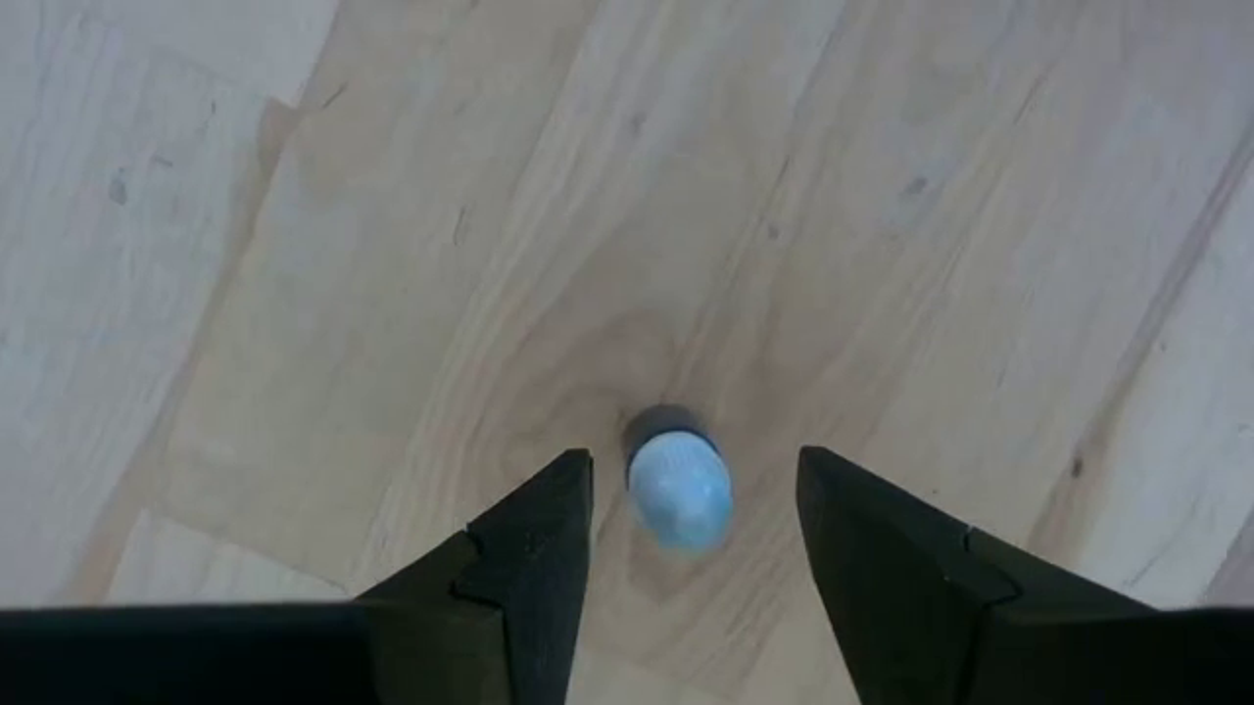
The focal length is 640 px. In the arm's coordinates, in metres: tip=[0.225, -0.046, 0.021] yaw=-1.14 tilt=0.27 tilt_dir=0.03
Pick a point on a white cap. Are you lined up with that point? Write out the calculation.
White cap: pixel (678, 488)
Going straight down, the gripper lands at: (686, 464)
Gap right in the picture: about -0.002 m
Gap up in the picture: about -0.004 m
Picture right, in the arm's axes = (cos(yaw), sin(yaw)) = (cos(-1.14), sin(-1.14)) = (0.418, -0.909)
Picture up, in the arm's axes = (-sin(yaw), cos(yaw)) = (0.909, 0.418)
Move = gap right * picture right + gap up * picture up = -0.002 * (0.418, -0.909) + (-0.004) * (0.909, 0.418) = (-0.004, 0.000) m
Target = tip + move = (0.225, -0.046) + (-0.004, 0.000) = (0.221, -0.046) m
Distance to move = sqrt((-0.004)^2 + 0.000^2) = 0.004 m
Lined up (within 0.02 m)? 0.004 < 0.02, so yes
